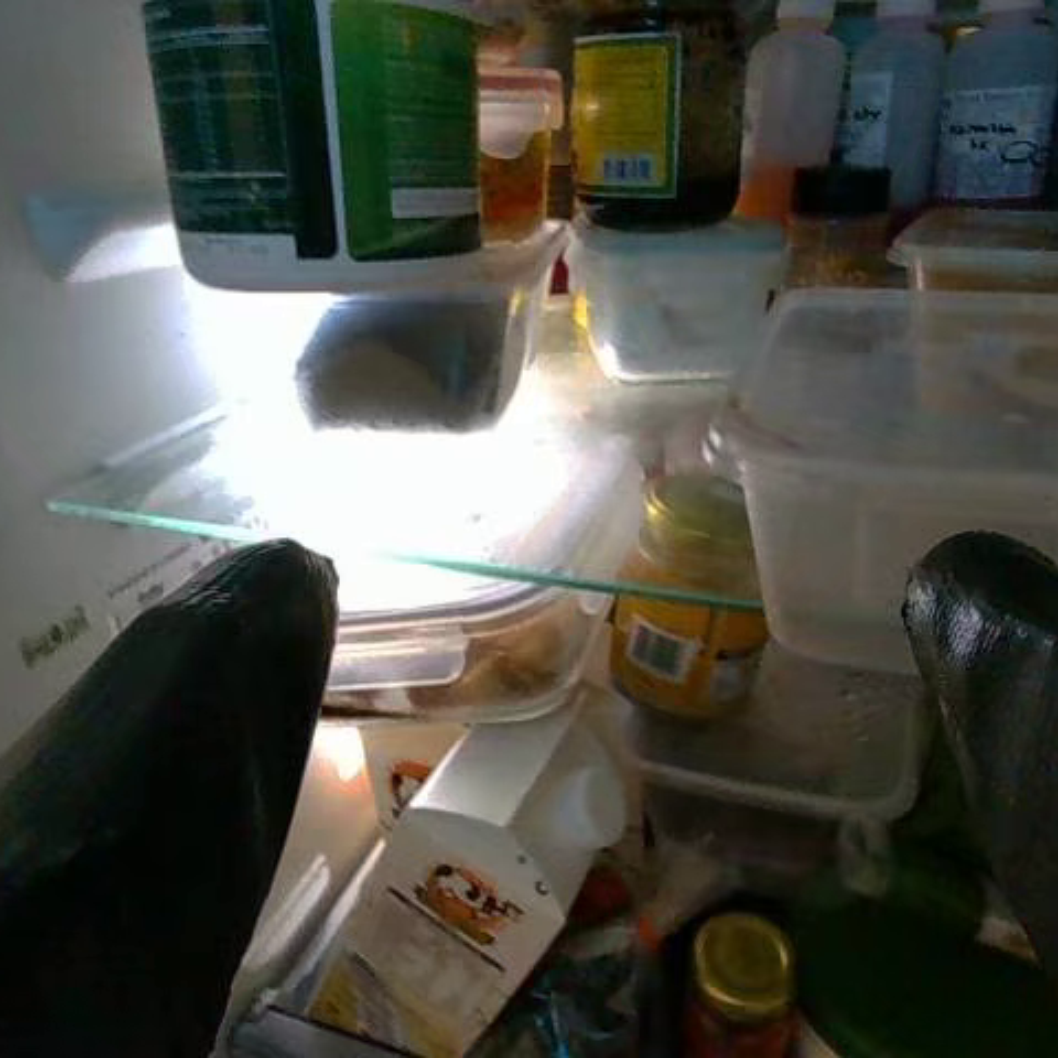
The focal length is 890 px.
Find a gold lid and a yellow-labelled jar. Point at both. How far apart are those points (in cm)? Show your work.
Gold lid: at (741, 957), depth ≈ 30.4 cm
Yellow-labelled jar: at (684, 655), depth ≈ 34.1 cm
Difference across the image ≈ 10.0 cm
Depth difference = 34.1 − 30.4 = 3.7 cm
Distance = √(difference across the image² + depth difference²) = √(10.0² + 3.7²) = 10.7 cm
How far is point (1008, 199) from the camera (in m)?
0.364
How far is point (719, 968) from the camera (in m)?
0.301
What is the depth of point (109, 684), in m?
0.065
